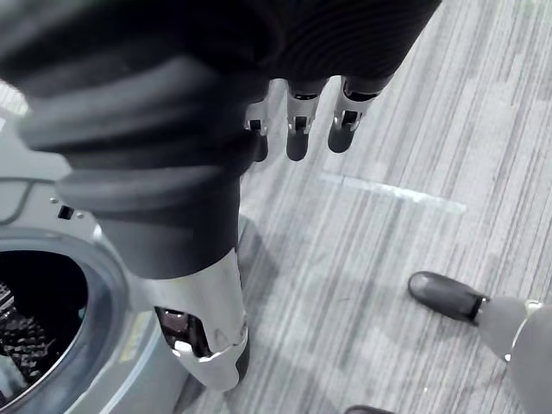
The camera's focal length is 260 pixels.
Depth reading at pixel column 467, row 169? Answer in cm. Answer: 55.1 centimeters
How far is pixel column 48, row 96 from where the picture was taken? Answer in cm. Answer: 4.4 centimeters
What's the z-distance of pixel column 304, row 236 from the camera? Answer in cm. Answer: 64.9 centimeters
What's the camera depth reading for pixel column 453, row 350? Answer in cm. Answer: 49.9 centimeters
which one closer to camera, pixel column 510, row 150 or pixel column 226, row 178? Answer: pixel column 226, row 178
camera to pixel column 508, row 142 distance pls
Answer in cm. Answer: 53.3 centimeters
